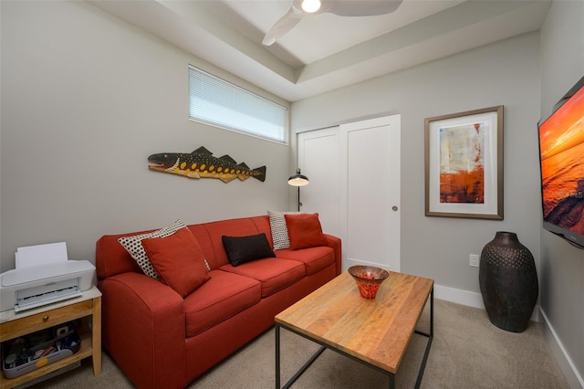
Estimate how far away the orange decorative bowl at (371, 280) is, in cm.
153.8
